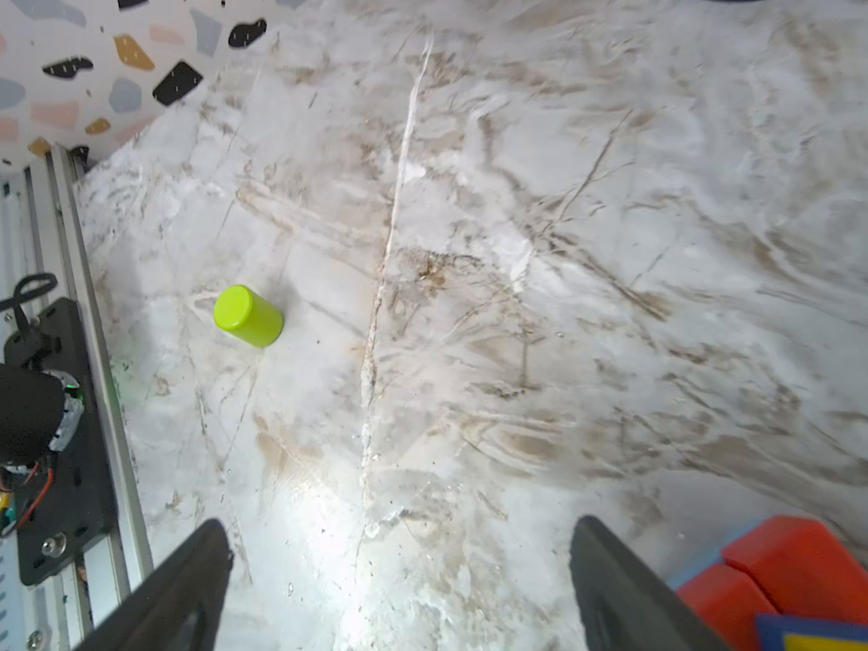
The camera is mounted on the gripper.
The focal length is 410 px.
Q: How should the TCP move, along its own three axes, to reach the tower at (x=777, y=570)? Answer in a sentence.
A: The move is 13.5 centimeters right, 5.7 centimeters down and 2.8 centimeters forward.
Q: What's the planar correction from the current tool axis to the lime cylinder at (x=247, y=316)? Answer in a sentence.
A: In the end effector's frame, pointing the fingers straight at the lime cylinder at (x=247, y=316) calls for a shift of 9.5 centimeters left and 3.9 centimeters down.
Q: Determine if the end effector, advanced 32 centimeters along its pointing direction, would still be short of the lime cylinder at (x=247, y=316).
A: No.
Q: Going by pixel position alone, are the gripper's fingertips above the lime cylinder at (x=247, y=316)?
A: No.
